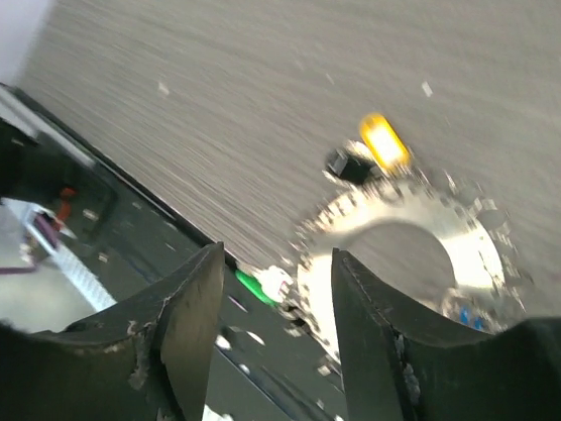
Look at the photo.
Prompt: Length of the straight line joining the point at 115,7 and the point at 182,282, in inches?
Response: 20.5 inches

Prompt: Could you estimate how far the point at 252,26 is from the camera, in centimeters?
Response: 38.1 centimeters

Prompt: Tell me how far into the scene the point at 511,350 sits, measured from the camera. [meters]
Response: 0.040 meters

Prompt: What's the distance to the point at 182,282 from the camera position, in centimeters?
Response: 10.6 centimeters

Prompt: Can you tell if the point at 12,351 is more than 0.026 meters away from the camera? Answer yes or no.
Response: yes

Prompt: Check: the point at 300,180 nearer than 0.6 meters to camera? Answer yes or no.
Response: yes

